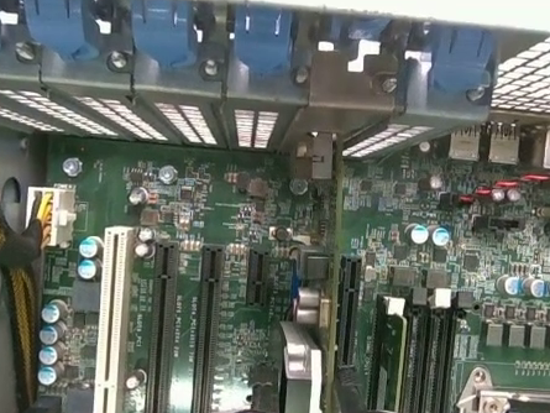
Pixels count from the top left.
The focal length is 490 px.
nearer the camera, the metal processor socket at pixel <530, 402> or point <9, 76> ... Point <9, 76>
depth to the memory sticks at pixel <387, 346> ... 8 in
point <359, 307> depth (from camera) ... 9 in
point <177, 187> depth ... 9 in
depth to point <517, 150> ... 8 in
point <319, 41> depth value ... 4 in
